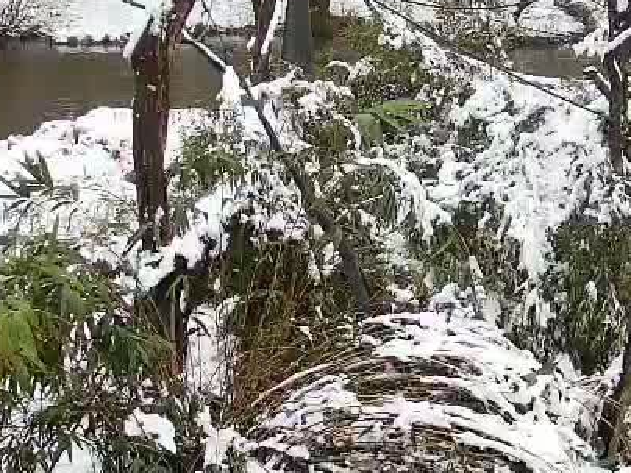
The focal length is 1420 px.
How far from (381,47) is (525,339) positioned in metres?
2.28

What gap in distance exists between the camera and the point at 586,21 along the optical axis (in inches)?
514

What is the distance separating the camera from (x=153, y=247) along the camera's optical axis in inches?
269

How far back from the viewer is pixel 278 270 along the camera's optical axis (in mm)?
7284

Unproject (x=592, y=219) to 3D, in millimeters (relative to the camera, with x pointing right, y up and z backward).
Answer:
(1554, 97, -7866)

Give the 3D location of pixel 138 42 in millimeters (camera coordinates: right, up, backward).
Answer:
(-771, 849, -6344)

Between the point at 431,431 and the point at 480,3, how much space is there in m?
3.64

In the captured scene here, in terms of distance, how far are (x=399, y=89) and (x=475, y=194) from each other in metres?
1.34

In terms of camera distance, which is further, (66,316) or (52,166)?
(52,166)

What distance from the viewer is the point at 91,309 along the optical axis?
5.95m

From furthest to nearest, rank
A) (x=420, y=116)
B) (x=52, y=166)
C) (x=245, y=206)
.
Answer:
(x=52, y=166), (x=420, y=116), (x=245, y=206)

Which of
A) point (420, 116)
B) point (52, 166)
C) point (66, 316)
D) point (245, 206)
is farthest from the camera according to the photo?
point (52, 166)

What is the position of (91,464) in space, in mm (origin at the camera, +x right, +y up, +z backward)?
(-1038, -1065, -6720)

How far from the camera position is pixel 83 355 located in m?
6.34

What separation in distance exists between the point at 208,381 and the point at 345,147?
5.70ft

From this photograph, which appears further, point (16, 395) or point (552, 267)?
point (552, 267)

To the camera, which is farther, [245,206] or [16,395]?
[245,206]

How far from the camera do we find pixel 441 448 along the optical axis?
22.4 ft

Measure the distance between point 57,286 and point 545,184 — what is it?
3197mm

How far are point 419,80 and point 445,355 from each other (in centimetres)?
280

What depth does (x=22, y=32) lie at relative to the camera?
70.8ft

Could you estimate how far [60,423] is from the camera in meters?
6.20

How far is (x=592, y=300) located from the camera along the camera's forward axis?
7.97 metres
